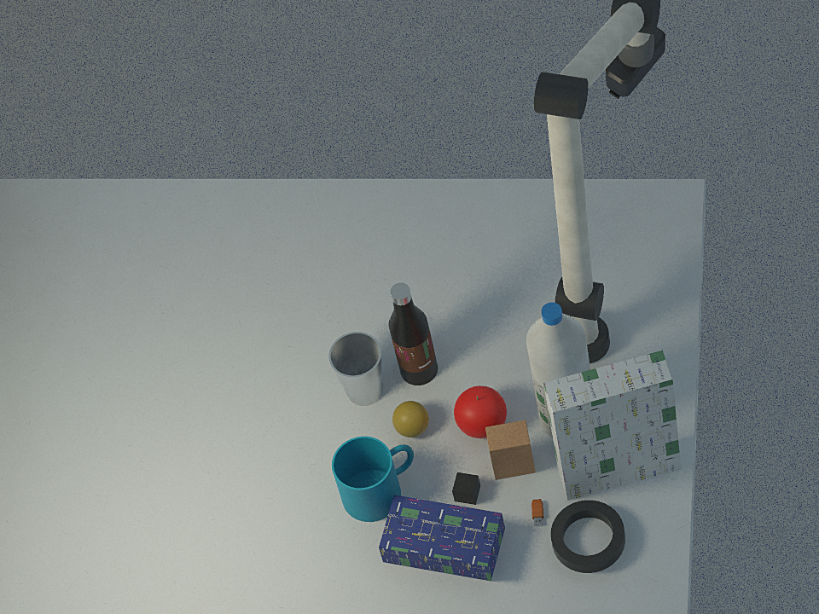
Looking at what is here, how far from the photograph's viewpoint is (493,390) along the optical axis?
168.26 inches

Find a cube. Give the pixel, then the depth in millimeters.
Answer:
[466, 488], 4221 millimeters

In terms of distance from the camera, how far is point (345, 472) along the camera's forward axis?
425.9 centimetres

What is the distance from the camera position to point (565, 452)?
13.460 feet

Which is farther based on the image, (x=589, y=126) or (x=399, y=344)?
(x=589, y=126)

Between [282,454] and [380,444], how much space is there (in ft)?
0.656

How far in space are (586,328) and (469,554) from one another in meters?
0.408

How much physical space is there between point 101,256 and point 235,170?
1.139 metres

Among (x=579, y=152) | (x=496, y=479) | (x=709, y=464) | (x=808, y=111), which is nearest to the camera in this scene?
(x=579, y=152)

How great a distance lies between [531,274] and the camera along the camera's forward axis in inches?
175.17

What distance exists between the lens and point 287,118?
5.739 m

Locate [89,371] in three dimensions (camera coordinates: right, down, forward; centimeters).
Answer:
(-51.2, 10.3, 445.8)

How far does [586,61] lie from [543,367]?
46.7 centimetres

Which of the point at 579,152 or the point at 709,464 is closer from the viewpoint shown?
the point at 579,152

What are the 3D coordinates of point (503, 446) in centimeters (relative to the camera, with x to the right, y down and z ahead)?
(14.1, 20.9, 418.4)

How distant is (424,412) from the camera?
14.068ft

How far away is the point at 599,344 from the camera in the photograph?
4.324 m

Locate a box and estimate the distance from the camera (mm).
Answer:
(510,449), 4188 mm

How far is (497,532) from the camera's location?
4163 mm
